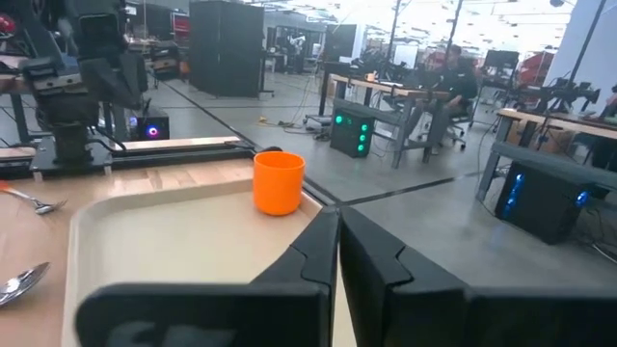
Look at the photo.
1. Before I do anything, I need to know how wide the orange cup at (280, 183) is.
~8.3cm
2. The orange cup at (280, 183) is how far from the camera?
~50.3cm
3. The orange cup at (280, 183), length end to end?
~12.1cm
